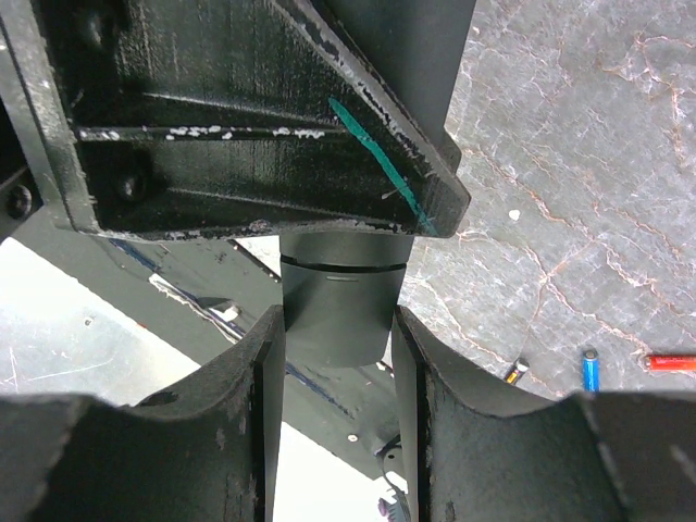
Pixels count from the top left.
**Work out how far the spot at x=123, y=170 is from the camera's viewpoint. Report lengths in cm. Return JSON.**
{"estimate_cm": 9}

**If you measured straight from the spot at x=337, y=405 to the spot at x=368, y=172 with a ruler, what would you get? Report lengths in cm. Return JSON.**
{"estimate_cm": 32}

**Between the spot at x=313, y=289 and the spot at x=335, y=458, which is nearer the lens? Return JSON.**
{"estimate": "spot at x=313, y=289"}

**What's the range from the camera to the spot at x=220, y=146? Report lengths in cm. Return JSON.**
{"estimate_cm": 9}

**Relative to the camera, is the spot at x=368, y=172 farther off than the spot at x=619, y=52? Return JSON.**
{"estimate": false}

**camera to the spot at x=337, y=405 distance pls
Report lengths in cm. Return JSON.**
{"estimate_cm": 37}

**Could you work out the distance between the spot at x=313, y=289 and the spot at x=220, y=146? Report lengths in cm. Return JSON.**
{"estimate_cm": 6}

